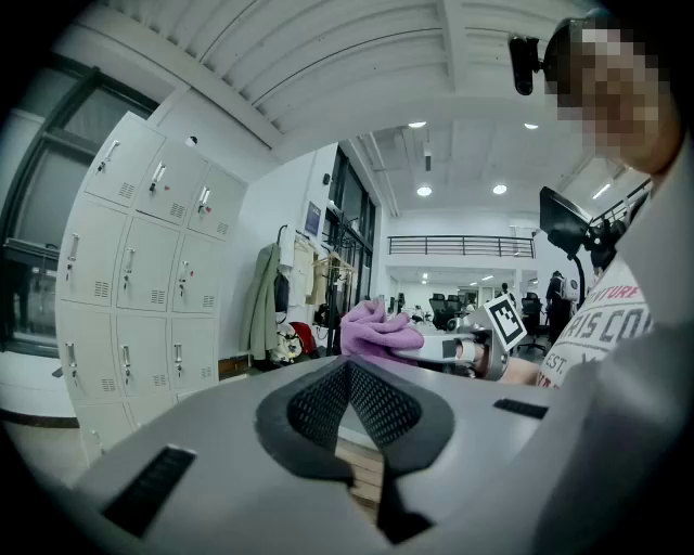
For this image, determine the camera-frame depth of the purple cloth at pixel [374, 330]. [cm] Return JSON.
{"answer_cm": 16.4}
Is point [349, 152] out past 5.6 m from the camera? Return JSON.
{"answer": false}
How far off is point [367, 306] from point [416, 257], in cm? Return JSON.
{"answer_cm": 673.4}
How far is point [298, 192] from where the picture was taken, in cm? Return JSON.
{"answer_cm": 207.4}
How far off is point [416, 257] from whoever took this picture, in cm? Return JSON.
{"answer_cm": 628.7}
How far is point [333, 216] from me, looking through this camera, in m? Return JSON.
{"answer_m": 3.423}
